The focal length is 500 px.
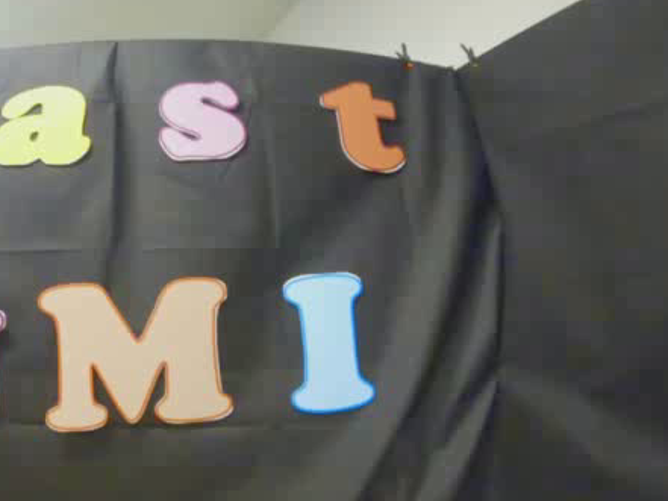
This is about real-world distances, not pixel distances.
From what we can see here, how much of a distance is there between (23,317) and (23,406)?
0.196 m

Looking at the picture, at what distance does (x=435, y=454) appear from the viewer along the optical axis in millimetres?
835

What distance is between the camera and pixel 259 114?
1.090 meters

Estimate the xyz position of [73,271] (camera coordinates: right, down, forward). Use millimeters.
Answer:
(-480, 37, 834)

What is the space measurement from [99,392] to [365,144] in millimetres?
828

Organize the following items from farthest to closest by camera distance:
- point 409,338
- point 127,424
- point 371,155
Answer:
1. point 371,155
2. point 409,338
3. point 127,424

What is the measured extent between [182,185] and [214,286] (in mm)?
255

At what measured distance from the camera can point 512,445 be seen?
0.857 meters

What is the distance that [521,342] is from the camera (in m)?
0.941

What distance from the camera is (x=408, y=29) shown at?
54.80 inches

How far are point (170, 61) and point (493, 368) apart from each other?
1.063 meters

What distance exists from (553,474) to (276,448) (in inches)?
20.96

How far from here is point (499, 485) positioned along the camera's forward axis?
2.756ft

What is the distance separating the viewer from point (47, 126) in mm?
948

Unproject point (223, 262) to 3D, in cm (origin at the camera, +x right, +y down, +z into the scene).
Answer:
(-20.7, 2.6, 92.2)

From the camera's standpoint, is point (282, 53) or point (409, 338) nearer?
point (409, 338)

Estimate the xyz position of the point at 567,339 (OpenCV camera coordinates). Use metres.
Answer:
(0.457, 0.160, 0.857)

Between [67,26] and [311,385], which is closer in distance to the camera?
[311,385]

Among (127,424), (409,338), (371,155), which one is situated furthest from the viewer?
(371,155)

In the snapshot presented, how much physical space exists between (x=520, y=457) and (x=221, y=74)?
1134mm

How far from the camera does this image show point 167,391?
800 mm

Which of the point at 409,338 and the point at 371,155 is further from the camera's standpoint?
the point at 371,155

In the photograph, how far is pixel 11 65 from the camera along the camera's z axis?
99.9cm
